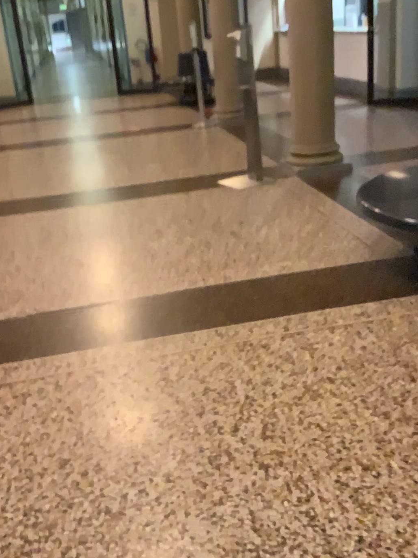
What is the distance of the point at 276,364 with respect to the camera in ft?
9.28

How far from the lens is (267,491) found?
2117mm

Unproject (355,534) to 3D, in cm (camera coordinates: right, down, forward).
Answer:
(42, 73, 193)

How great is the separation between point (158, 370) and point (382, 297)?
1248 mm

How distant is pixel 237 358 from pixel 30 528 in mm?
1172

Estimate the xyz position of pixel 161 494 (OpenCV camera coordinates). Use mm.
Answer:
(-155, 696, 2142)

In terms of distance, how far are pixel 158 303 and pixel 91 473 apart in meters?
1.35

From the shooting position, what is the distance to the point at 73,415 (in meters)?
2.59

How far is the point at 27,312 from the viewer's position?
3519 millimetres

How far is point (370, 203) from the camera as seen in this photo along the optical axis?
3528mm

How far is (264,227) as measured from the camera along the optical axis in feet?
14.7

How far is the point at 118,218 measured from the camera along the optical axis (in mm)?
4955

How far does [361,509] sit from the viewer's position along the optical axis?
202 cm

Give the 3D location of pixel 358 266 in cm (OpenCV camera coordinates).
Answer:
(85, -7, 370)

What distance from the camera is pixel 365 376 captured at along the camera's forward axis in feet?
8.81

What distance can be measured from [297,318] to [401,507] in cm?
130
